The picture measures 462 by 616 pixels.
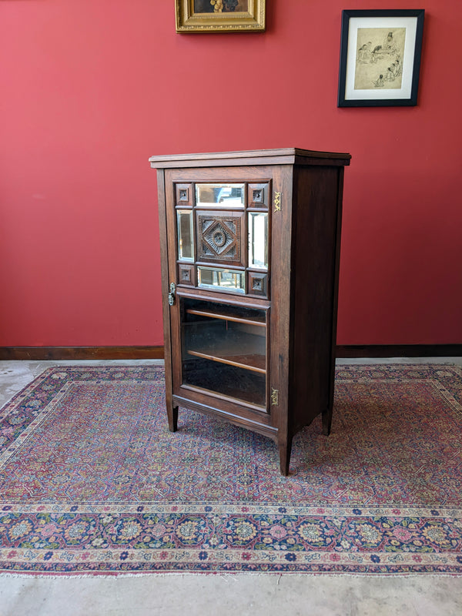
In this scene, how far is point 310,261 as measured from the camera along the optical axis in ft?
6.72

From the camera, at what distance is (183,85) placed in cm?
304

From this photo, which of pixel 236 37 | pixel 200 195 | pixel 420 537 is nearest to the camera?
pixel 420 537

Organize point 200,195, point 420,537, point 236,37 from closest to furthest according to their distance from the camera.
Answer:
point 420,537, point 200,195, point 236,37

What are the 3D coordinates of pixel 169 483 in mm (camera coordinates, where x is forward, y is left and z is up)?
(2045, 258, -731)

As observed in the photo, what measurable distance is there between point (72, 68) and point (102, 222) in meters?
0.95

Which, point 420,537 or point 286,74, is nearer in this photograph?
point 420,537

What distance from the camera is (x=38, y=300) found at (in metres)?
3.40

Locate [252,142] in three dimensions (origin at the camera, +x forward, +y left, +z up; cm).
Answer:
(309, -14, 104)

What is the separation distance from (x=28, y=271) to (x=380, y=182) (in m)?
2.41

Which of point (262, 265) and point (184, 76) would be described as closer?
point (262, 265)

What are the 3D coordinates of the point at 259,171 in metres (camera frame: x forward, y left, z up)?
(1.89, -0.11, 0.53)

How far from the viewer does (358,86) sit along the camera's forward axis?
299cm

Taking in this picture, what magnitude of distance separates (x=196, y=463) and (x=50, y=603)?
0.83m

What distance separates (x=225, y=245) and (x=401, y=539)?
128cm

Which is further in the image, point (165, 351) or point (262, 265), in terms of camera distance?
point (165, 351)

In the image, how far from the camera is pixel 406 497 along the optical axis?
195 centimetres

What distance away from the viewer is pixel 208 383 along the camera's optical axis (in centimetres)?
232

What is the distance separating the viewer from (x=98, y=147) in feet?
10.3

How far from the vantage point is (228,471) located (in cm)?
213

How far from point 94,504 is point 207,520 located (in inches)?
18.0

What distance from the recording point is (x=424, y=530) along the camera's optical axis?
177cm

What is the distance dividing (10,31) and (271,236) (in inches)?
91.8
